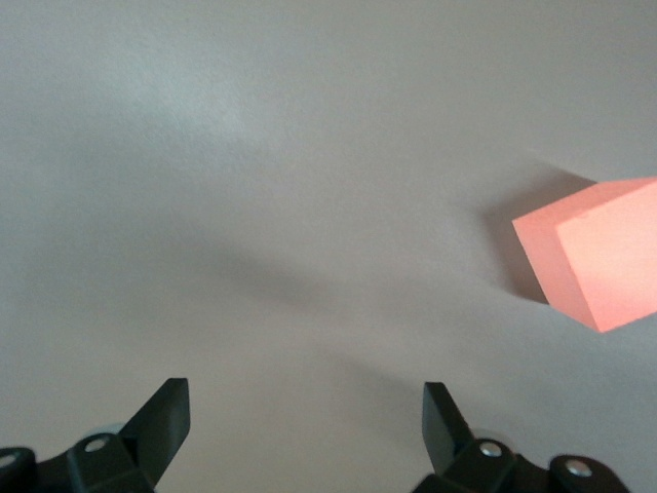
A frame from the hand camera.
What's the distance between point (x=9, y=352) and point (x=554, y=280) in cm? Return JSON.
=> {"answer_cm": 38.4}
Estimate depth: point (x=391, y=430). (in cm) Return JSON.
=> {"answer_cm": 28.0}
Has point (x=624, y=158) got more than 38 cm of space between it and the camera? Return JSON.
=> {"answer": false}
Camera-to-point (x=154, y=364) range in cm? Return JSON.
=> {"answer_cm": 28.9}
